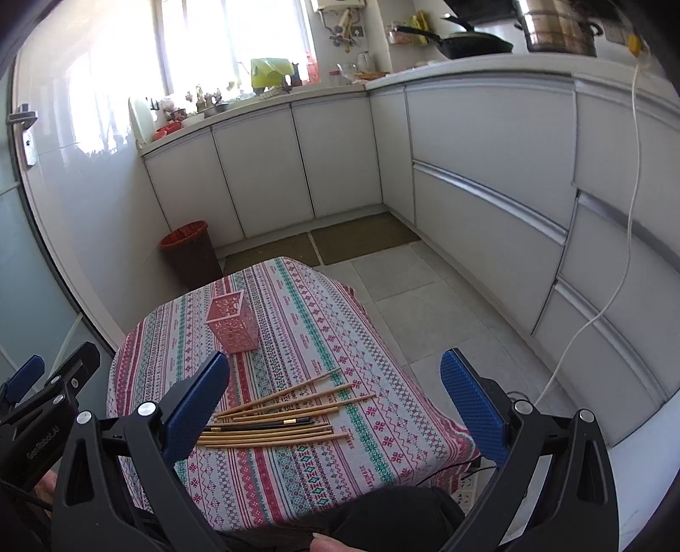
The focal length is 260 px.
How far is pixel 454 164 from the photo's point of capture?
2.358ft

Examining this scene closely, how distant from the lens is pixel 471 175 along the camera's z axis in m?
0.659

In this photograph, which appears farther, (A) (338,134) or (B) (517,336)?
(A) (338,134)

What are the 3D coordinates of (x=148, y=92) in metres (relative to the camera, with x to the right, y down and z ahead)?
(-1.136, -1.146, 0.968)

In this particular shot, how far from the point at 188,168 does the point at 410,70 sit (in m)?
1.093

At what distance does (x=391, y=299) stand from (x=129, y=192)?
47.17 inches

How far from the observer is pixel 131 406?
0.399 meters

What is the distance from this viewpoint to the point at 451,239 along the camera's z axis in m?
0.898

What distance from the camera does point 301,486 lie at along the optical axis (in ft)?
0.906

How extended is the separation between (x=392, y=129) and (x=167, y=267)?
1.258 m

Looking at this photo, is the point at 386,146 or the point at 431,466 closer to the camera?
the point at 431,466

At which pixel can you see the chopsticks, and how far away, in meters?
(276,418), 0.369 meters

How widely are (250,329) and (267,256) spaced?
89.6cm

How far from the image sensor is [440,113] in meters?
0.670

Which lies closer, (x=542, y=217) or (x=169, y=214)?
(x=542, y=217)

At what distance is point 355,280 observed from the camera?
1065 millimetres

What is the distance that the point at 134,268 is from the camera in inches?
31.94

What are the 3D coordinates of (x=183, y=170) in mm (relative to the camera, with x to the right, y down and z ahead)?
(-766, -553, 1078)

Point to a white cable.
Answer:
(601, 314)

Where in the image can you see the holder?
(233, 323)
